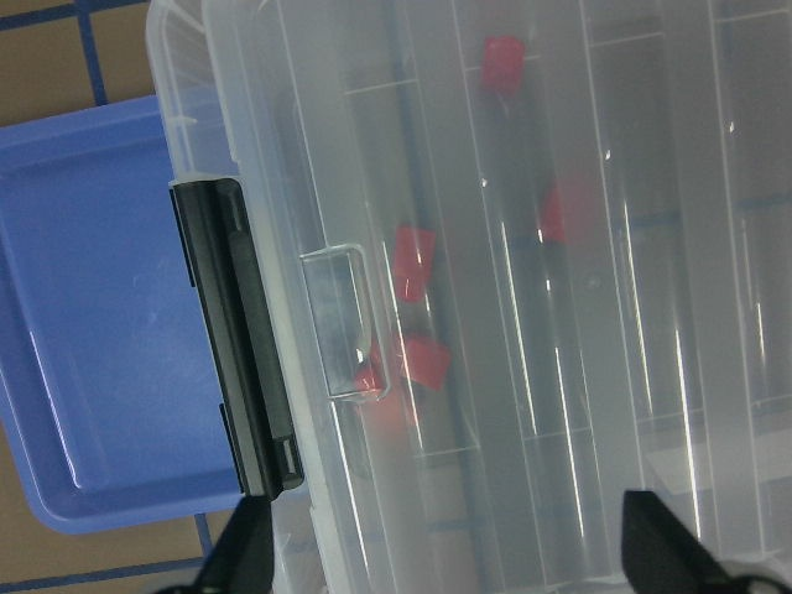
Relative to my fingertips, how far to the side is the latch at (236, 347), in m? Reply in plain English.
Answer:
The TCP must translate sideways to align with the latch at (236, 347), by 0.10 m left.
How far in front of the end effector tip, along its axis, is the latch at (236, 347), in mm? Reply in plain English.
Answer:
To be level with the latch at (236, 347), the gripper must still advance 146 mm.
